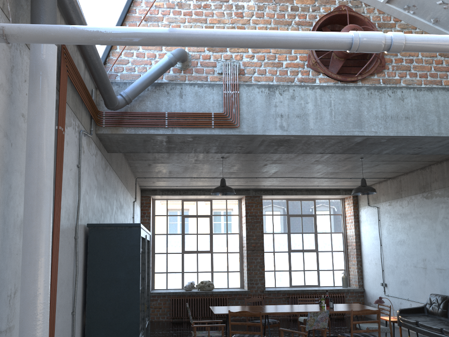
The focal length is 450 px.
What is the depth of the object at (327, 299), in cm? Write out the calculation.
Edges: (327, 290), (327, 309)
True size ≈ 36.8 cm
Size in the image = 309 - 290 = 19 px
Depth = focal length · true size / size in the image = 450 · 36.8 / 19 = 871.6 cm
